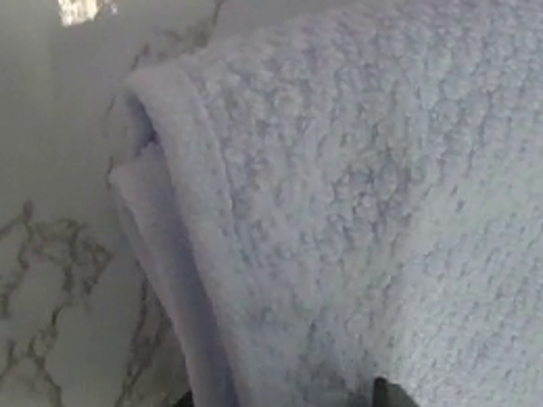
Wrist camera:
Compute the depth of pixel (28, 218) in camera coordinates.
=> 12.2 cm
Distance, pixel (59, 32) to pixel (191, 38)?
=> 1.9 cm
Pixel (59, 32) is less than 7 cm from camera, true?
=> no
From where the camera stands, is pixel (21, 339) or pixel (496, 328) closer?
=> pixel (21, 339)
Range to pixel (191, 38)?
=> 12.5 cm
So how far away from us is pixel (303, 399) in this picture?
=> 13.1 cm
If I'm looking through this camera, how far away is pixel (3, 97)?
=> 11.5 cm
